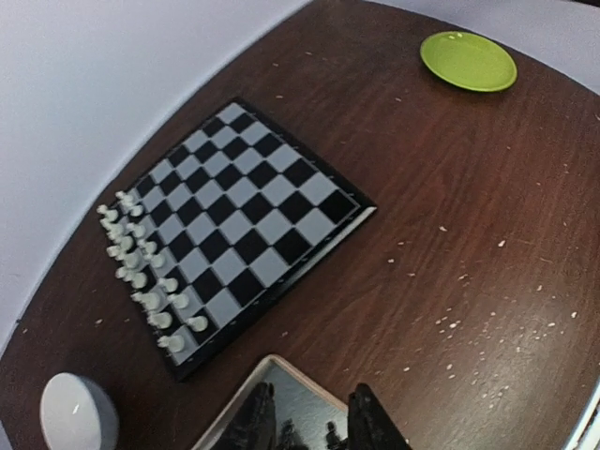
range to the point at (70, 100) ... 34.5 cm
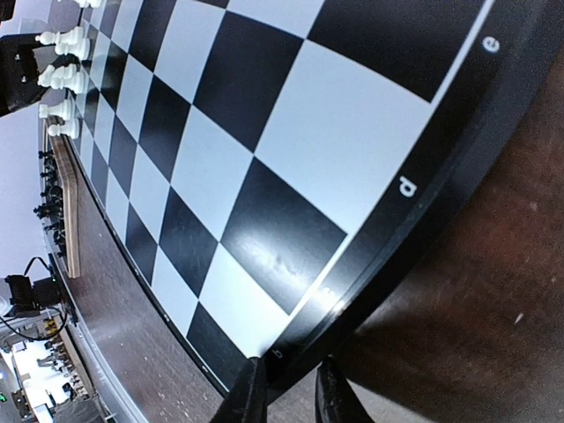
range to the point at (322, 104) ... 7.4 cm
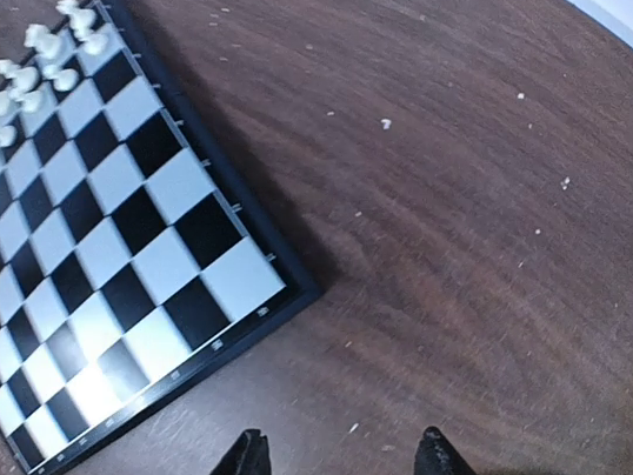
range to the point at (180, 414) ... 21.9 cm
